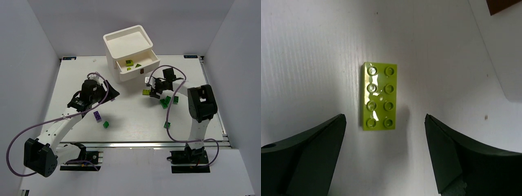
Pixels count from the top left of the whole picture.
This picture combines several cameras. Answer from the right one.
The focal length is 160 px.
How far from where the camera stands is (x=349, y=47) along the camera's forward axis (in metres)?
0.156

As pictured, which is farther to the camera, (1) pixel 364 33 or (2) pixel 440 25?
(2) pixel 440 25

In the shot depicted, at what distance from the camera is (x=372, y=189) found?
6.81 inches

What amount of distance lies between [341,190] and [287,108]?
0.098 m

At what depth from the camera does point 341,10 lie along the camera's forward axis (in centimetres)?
15.2

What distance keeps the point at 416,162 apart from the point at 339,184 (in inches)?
3.43

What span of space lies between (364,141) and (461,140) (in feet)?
0.351

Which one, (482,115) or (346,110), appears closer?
(346,110)

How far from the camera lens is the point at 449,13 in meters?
0.185

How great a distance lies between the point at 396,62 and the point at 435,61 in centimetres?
4.7

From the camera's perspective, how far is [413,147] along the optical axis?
0.603 feet

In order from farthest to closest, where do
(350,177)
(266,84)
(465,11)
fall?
(465,11) → (350,177) → (266,84)

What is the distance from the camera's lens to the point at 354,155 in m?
0.165

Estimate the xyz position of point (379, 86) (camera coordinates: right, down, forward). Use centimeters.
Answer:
(-1.1, -1.3, 14.8)

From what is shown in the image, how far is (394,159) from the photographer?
0.584ft

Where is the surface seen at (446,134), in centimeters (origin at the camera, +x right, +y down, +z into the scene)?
(3.3, 2.1, 9.5)

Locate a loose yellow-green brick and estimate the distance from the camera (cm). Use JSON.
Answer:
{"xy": [378, 96], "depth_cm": 14.8}

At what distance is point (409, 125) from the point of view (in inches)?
7.10
